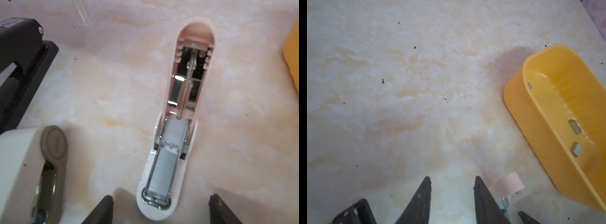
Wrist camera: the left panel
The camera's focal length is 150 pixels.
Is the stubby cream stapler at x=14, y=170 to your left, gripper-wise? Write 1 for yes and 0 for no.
1

